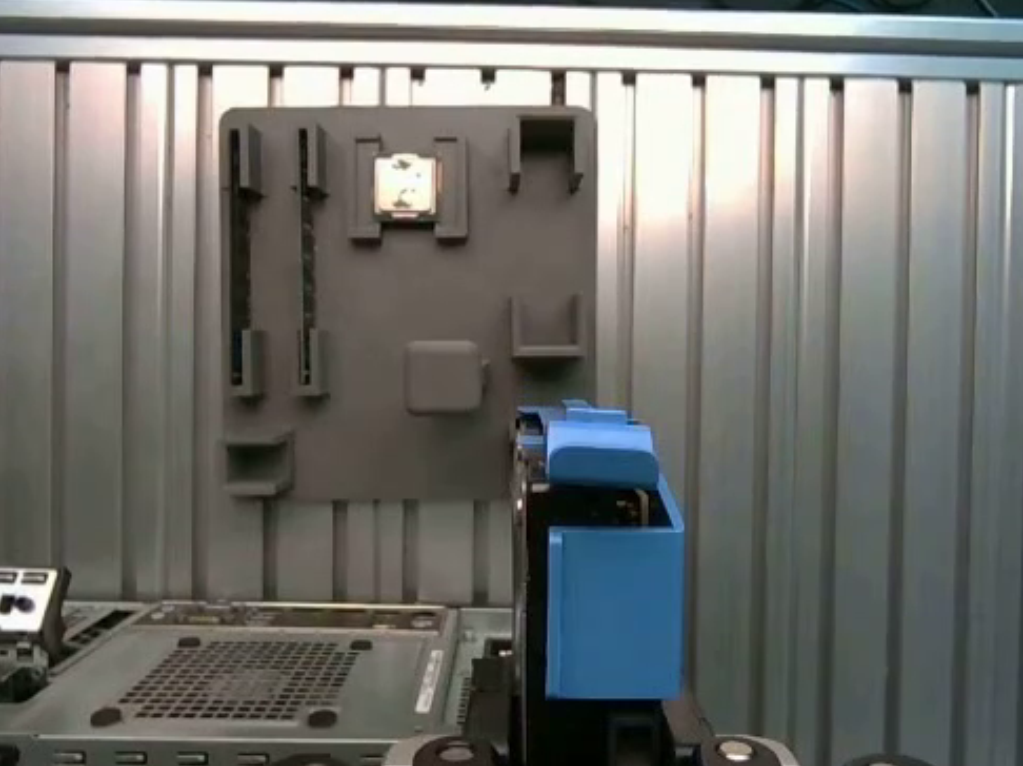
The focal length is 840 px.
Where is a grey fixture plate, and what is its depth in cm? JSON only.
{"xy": [407, 304], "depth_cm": 46.2}
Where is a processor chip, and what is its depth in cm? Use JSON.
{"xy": [403, 188], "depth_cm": 44.9}
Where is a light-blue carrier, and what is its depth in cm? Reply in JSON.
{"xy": [609, 596], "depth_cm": 11.3}
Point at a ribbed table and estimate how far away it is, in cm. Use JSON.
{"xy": [910, 386], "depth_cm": 47.8}
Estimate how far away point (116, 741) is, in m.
0.296
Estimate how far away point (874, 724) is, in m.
0.479
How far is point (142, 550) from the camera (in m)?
0.470
